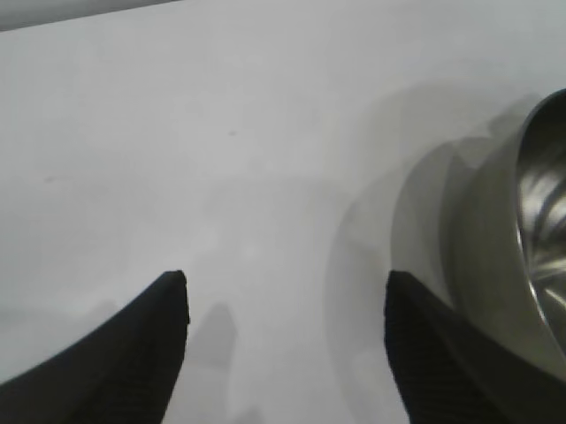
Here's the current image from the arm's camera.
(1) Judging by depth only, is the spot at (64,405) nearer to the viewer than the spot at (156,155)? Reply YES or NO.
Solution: YES
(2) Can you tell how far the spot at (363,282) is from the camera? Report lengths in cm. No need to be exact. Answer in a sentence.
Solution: The image puts the spot at (363,282) at a depth of 29 centimetres.
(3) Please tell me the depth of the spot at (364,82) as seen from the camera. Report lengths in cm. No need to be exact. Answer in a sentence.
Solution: From the look of it, the spot at (364,82) is 37 centimetres from the camera.
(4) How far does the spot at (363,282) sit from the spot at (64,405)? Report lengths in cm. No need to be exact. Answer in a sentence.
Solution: A string stretched from the spot at (64,405) to the spot at (363,282) would measure 24 centimetres.
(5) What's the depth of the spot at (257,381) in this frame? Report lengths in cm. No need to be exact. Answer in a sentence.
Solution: The spot at (257,381) sits 25 centimetres from the camera.
